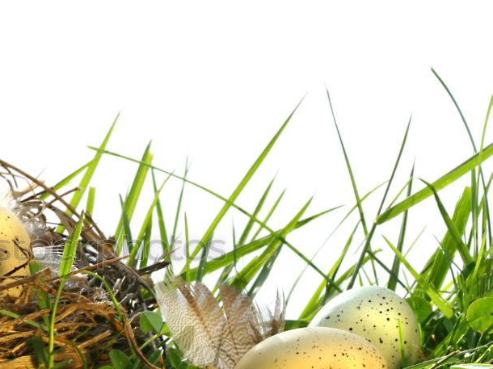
the green grass blade at (381, 204) observed depth (mm):
408
